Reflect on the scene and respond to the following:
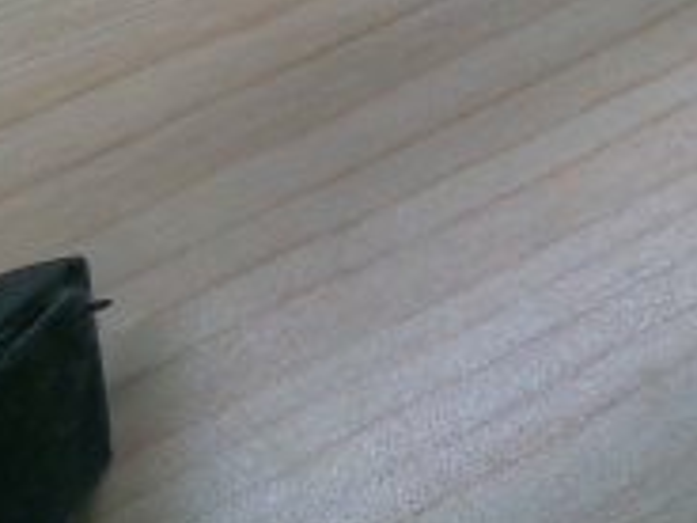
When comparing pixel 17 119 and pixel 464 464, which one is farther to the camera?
pixel 17 119

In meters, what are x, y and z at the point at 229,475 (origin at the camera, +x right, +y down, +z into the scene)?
(-0.013, 0.025, 0.097)

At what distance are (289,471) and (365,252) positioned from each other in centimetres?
2.9

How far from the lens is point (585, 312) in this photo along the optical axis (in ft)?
0.331

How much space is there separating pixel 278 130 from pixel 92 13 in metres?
0.037

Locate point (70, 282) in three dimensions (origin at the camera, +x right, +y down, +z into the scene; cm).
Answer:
(-2.8, 0.2, 8.5)

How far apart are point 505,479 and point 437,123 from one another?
0.049 meters

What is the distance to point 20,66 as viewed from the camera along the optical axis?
12.4 cm

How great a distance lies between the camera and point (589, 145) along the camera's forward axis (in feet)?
0.364

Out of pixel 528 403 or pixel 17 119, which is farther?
pixel 17 119

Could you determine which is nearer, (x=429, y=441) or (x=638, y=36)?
(x=429, y=441)

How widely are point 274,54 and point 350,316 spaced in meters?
0.043

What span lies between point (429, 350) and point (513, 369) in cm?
1.0

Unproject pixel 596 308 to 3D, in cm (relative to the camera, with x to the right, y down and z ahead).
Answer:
(3.1, 0.6, 10.1)

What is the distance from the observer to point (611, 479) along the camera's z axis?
92 mm

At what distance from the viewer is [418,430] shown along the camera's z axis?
97mm

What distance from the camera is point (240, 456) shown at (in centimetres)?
9.7

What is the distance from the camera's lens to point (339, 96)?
11.8cm

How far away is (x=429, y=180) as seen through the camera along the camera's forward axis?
11.1 cm

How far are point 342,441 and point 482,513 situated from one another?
0.018 metres

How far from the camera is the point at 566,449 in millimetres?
94
